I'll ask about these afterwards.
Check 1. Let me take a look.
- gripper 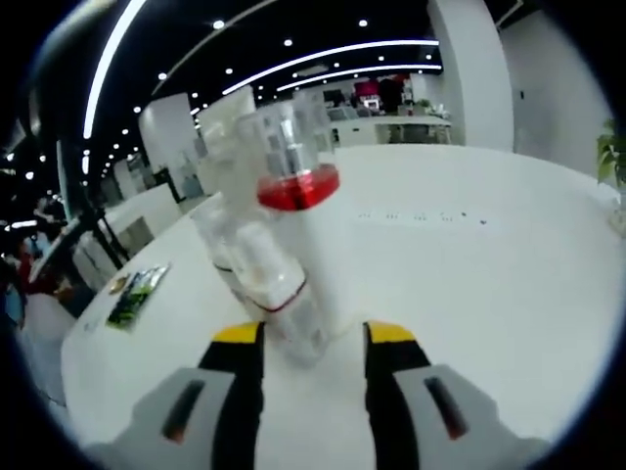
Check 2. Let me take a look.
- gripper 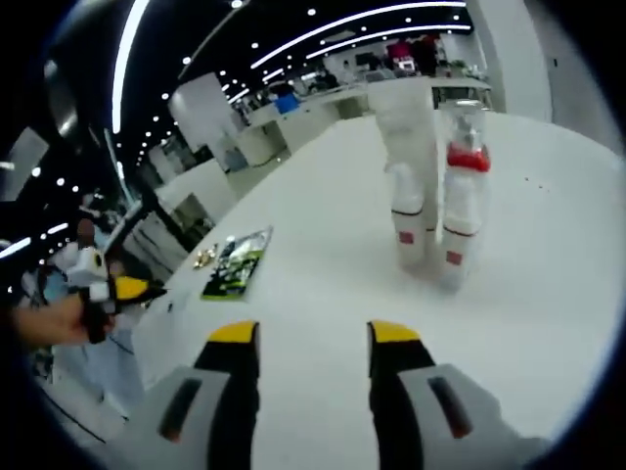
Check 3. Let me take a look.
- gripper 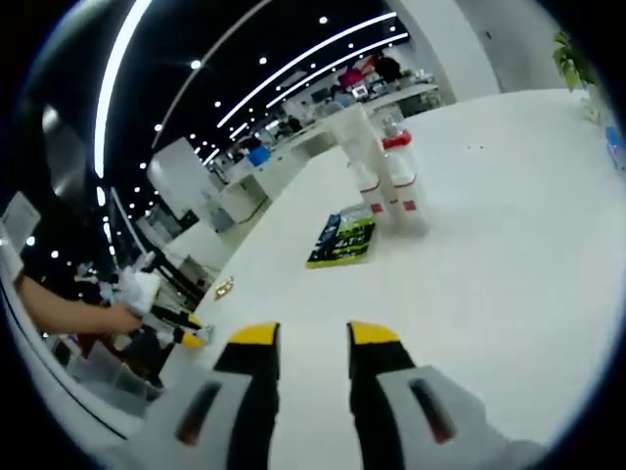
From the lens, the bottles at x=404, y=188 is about 21.8 centimetres away.
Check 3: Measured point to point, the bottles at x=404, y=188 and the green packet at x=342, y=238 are 15.1 centimetres apart.
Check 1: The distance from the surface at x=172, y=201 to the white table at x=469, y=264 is 212.6 centimetres.
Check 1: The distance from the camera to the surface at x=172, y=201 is 161.2 centimetres.
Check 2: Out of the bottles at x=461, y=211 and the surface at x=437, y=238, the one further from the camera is the surface at x=437, y=238.
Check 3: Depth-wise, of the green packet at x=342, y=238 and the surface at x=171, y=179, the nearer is the green packet at x=342, y=238.
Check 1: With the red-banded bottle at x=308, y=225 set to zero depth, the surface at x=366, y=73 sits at 430.2 centimetres.
